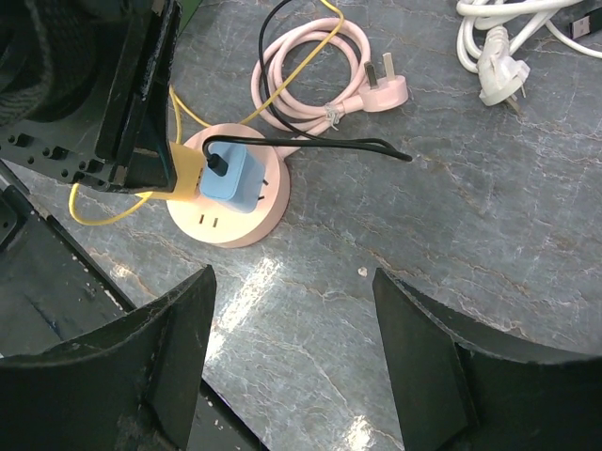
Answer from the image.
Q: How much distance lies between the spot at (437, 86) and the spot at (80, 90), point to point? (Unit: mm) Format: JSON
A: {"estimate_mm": 256}
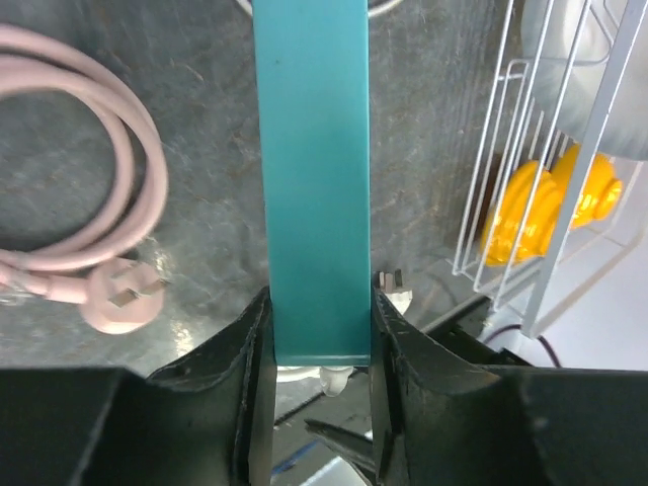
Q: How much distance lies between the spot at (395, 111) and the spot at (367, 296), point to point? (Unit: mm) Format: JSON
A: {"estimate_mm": 211}
